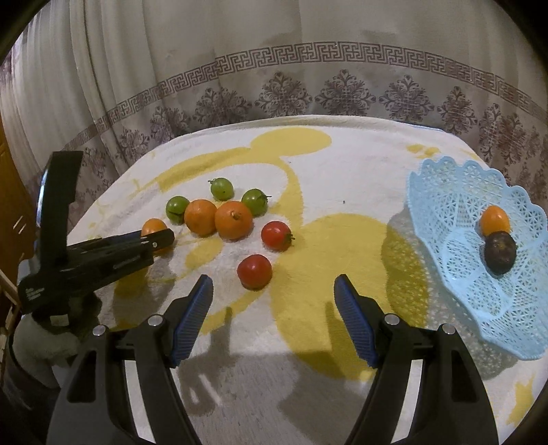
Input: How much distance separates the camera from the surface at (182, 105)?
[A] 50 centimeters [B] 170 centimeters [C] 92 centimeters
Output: [A]
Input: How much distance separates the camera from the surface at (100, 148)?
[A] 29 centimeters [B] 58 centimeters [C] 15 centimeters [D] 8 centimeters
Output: [B]
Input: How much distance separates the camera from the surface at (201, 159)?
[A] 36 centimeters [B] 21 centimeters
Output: [A]
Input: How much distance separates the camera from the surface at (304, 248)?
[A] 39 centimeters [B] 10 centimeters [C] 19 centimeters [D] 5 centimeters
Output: [C]
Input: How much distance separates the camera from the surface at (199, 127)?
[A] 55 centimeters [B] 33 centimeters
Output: [A]
